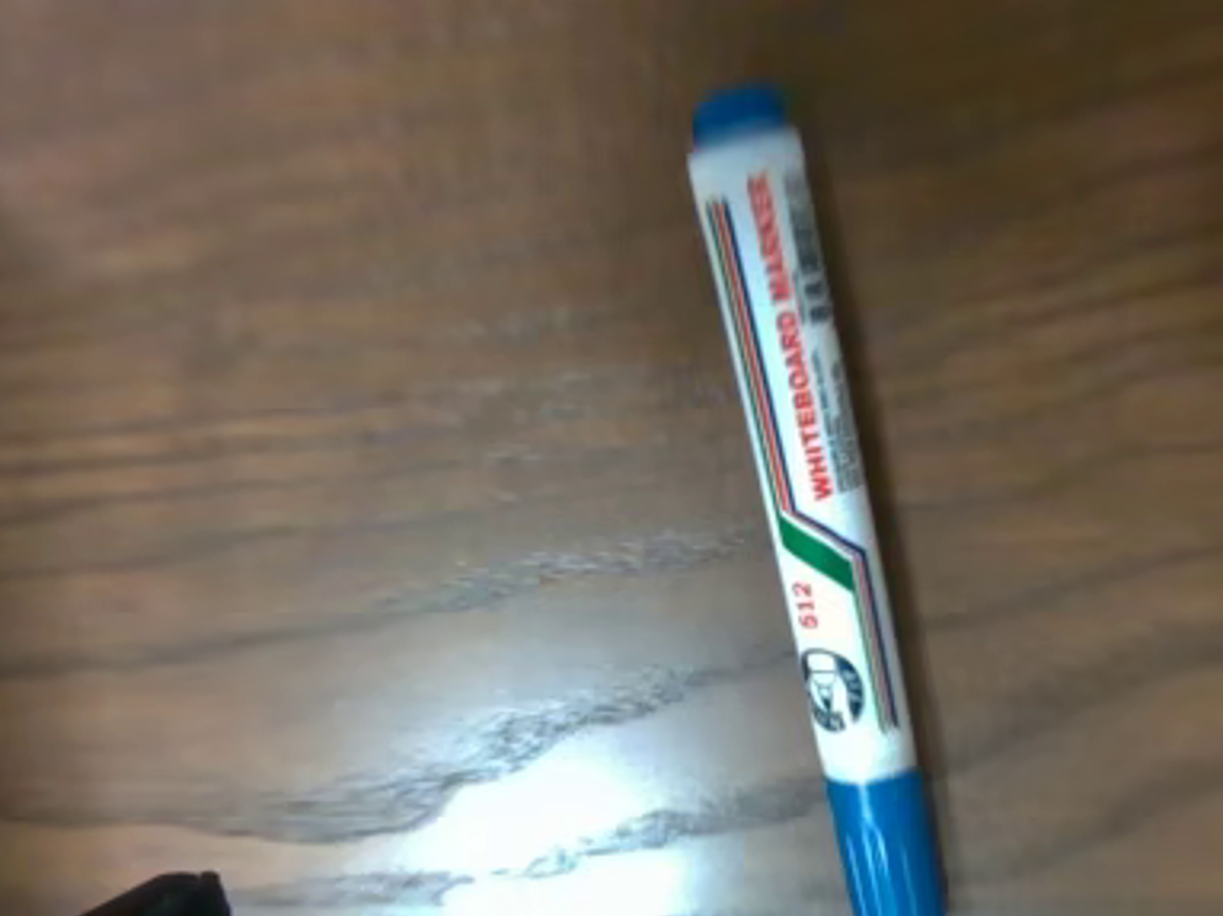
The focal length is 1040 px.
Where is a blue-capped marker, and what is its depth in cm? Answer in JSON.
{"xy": [748, 170], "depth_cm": 13.8}
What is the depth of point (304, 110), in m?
0.16
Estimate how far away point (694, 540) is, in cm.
16.7
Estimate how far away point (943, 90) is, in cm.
14.7
